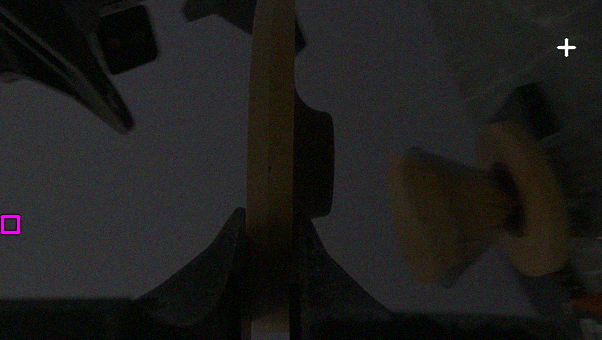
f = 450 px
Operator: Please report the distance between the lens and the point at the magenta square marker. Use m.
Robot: around 0.722 metres
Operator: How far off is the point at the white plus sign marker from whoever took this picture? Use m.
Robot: around 0.402 metres
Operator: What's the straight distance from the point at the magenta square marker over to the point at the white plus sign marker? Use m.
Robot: around 0.801 metres
